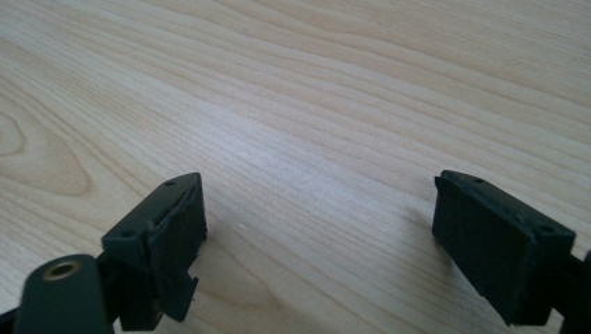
Question: Depth check: which is nearer the camera, the spot at (349, 245) or the spot at (135, 105)? Return JSON.
Answer: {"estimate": "spot at (349, 245)"}

Question: Report the point-to-point distance between the spot at (416, 100) and the spot at (213, 241). Answer in cm. Return JSON.
Answer: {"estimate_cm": 10.0}

Question: What depth does the camera see the spot at (213, 241) at? Answer in cm. Return JSON.
Answer: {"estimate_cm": 10.3}

Question: is the spot at (198, 156) behind the spot at (177, 42) depth-wise
Return JSON.
Answer: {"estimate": false}

